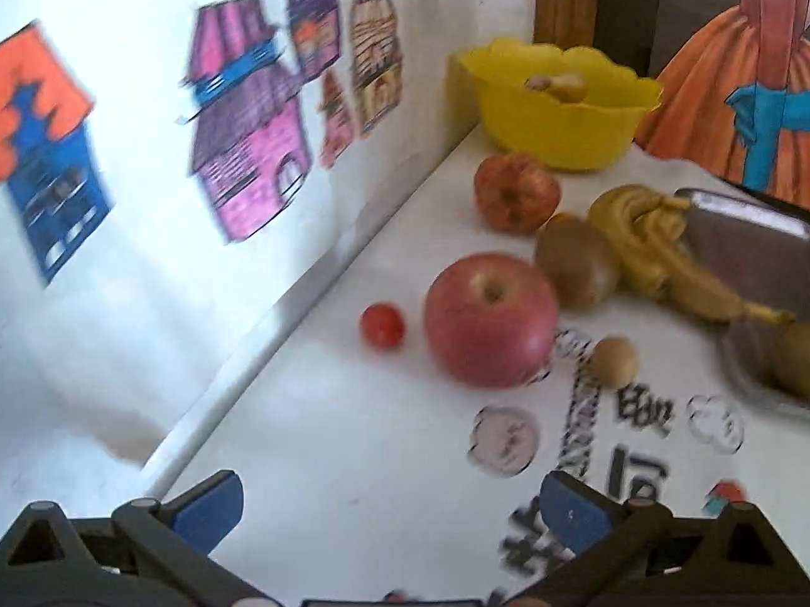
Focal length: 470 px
For a 1 cm opening, is the small round fruit located at (x=383, y=327) narrow enough?
Answer: No.
how wide would u say the red apple located at (x=491, y=307) is
Answer: 6.4 cm.
Estimate depth: the brown kiwi located at (x=575, y=256).
Answer: 25.7 cm.
How far is the red apple located at (x=491, y=307) from where the picture was taken?
Answer: 20.8 cm.
Find the distance between the small round fruit located at (x=383, y=327) and the camera.
Answer: 24.9 cm.
